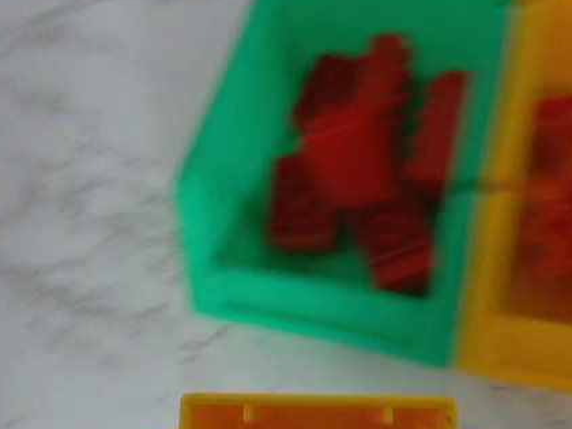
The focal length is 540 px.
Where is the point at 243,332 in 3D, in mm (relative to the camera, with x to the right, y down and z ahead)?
(-22, 60, 270)

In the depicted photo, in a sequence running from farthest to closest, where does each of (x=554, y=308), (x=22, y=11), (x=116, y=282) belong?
(x=22, y=11) > (x=116, y=282) > (x=554, y=308)

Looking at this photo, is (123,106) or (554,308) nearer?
(554,308)

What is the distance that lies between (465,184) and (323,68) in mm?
139

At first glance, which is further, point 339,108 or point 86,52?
point 86,52

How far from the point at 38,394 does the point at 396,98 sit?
24.3cm

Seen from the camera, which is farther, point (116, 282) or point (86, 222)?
point (86, 222)

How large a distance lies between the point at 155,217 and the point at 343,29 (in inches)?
5.87

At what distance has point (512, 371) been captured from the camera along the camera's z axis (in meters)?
0.196

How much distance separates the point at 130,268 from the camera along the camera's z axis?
1.004 ft

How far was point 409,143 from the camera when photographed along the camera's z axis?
0.262m

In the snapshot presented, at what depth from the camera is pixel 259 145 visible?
270 mm

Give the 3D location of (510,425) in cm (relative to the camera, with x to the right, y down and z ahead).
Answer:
(9.5, 9.0, 21.7)

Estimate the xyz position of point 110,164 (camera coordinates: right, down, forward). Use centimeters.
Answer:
(-11.0, -3.1, 34.7)

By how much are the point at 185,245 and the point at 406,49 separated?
0.508 feet

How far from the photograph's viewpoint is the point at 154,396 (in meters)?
0.266

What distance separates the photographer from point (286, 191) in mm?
272

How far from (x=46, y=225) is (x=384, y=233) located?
21.3 centimetres

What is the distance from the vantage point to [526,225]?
0.741 ft

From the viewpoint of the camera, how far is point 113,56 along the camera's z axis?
394mm

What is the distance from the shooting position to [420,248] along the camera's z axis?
238mm

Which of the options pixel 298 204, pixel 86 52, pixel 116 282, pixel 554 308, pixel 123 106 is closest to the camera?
pixel 554 308

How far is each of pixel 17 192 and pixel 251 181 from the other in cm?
18.2
